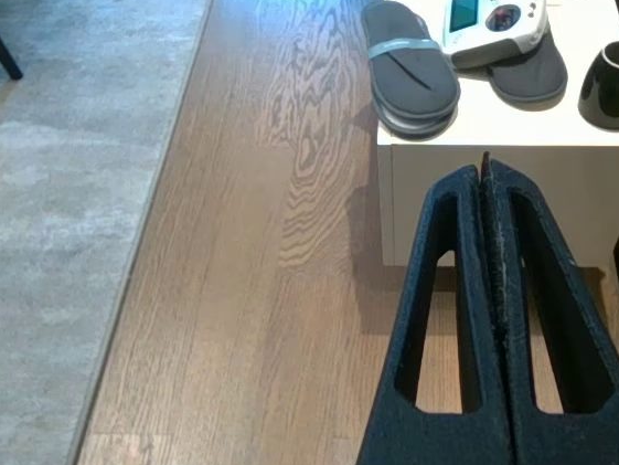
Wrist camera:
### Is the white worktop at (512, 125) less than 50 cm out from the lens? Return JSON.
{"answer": false}

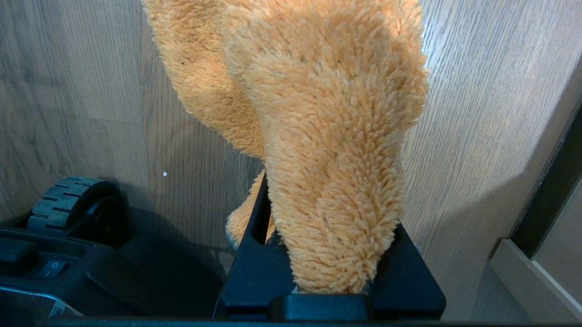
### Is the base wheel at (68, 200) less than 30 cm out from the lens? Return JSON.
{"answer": false}

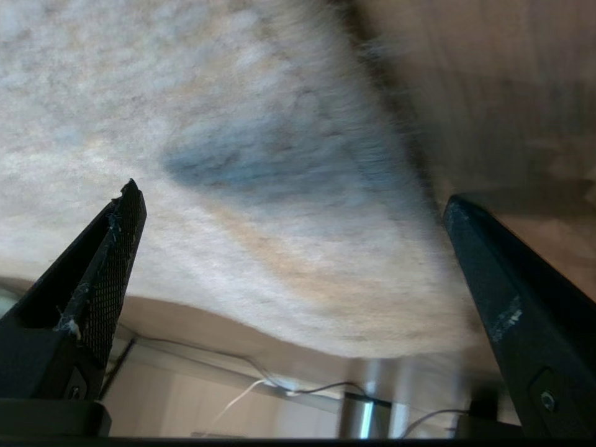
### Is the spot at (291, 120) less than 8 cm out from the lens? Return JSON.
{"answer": false}

